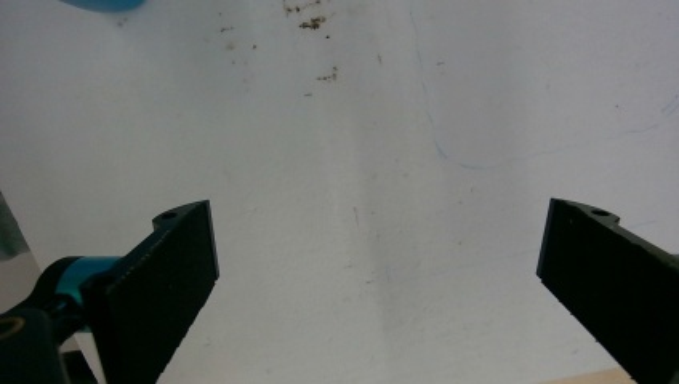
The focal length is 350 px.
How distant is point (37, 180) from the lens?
23.9cm

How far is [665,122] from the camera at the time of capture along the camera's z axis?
23.7cm

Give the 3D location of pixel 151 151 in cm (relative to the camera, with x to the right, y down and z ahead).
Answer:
(-12.8, -2.7, 23.5)

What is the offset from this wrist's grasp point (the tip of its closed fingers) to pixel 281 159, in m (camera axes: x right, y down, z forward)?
(-0.049, -0.029, 0.126)

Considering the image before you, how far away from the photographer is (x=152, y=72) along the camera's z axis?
0.22m

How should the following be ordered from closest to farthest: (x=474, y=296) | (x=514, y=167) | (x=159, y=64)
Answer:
(x=159, y=64), (x=514, y=167), (x=474, y=296)

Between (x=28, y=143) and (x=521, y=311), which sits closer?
(x=28, y=143)

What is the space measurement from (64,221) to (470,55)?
0.30m

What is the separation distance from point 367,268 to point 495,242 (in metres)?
0.10

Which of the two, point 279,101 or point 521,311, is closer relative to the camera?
point 279,101

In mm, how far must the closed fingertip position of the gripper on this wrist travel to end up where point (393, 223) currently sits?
144

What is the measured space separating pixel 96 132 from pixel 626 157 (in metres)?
0.36

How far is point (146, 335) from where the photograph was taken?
0.223 ft

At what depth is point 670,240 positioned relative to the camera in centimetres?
26.0

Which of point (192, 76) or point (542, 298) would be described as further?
point (542, 298)

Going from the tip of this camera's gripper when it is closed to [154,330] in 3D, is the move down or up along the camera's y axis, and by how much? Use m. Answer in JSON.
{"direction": "down", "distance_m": 0.022}

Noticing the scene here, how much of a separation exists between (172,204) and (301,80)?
12.5cm

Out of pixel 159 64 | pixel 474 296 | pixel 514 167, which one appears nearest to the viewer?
pixel 159 64

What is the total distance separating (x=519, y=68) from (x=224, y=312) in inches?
10.78

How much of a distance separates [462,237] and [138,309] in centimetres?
23.0

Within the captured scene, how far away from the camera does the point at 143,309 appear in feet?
0.22

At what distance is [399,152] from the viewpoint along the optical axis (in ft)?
0.78

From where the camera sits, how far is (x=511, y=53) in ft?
0.73

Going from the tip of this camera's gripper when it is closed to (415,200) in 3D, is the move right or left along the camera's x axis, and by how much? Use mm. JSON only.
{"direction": "right", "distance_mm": 45}

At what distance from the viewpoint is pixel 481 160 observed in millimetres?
241

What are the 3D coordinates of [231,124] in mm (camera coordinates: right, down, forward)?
(-72, -45, 232)

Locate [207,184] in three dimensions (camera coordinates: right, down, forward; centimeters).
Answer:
(-9.2, -0.5, 24.2)
